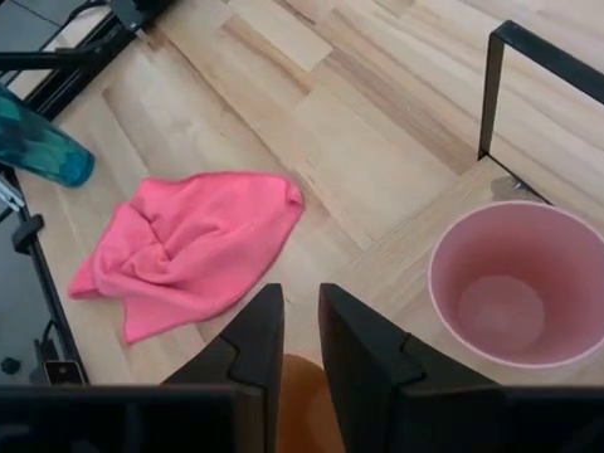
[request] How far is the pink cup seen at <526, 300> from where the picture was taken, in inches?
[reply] 11.6 inches
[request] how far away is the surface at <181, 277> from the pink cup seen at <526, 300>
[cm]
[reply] 31.0 centimeters
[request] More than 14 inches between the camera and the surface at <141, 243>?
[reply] yes
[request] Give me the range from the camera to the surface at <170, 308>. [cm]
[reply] 43.0 centimeters
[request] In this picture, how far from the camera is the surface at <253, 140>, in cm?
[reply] 48.5 centimeters
